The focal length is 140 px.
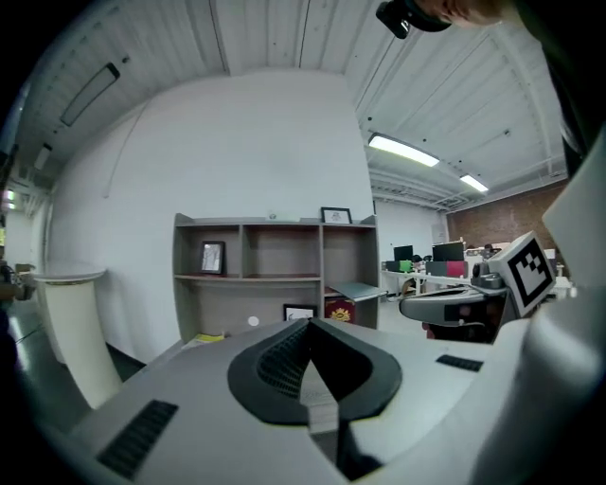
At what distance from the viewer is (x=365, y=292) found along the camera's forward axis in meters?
0.49

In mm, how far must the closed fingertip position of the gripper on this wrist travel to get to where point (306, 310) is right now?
547

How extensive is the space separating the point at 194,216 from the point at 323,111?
1047 mm

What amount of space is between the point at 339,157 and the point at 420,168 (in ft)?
9.24

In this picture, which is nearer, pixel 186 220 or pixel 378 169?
pixel 186 220

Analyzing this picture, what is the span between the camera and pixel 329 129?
29.78 inches

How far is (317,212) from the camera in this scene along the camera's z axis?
69.1 centimetres

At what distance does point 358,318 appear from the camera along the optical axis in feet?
2.17

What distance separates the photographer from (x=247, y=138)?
0.68 meters

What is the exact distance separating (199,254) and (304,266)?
51.5 centimetres

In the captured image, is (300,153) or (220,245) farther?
(300,153)

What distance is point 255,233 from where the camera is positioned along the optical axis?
645 mm

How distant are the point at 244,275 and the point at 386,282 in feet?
12.64

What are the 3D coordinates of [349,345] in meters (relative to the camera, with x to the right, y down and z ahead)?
(0.023, 0.053, 0.063)

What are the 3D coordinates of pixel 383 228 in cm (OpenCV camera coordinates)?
(210.9, -41.1, 358.2)

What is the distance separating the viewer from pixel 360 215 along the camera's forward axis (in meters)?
0.72

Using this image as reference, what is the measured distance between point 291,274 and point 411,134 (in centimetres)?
258.4

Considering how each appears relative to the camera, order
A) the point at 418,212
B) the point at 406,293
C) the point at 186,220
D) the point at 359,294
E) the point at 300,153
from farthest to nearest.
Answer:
the point at 418,212
the point at 406,293
the point at 300,153
the point at 186,220
the point at 359,294

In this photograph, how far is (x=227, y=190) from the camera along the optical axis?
0.64 m

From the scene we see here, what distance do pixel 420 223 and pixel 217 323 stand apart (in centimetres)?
519.5

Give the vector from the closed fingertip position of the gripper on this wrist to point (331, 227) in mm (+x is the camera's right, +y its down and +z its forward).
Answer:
(102, -122, 492)

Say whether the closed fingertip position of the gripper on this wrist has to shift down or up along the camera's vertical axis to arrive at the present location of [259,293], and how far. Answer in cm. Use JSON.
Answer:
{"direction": "down", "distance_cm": 17.4}

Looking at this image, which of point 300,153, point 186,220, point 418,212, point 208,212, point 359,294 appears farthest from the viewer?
point 418,212

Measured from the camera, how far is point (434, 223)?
3.79 m

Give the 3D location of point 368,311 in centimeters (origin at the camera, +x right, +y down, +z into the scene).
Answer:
(29.9, 32.3, 61.4)

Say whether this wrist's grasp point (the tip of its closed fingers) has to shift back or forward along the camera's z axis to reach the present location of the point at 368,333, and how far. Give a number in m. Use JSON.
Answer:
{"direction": "back", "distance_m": 0.037}

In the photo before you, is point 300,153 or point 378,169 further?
point 378,169
